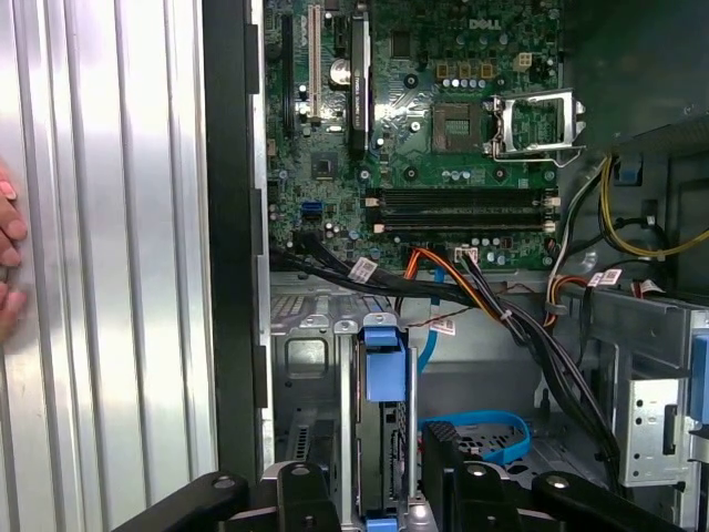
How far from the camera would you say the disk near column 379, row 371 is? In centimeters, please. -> Roughly 23.3cm.
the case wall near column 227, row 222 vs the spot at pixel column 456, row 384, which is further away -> The spot at pixel column 456, row 384.
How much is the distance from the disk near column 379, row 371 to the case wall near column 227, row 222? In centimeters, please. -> Roughly 10.9cm.
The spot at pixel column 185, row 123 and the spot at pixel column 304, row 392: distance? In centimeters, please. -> Roughly 25.4cm.
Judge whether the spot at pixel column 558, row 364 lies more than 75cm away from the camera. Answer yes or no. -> No.
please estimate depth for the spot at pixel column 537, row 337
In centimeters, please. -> Roughly 31.4cm.
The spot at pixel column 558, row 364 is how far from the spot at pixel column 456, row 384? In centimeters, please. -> Roughly 12.0cm.
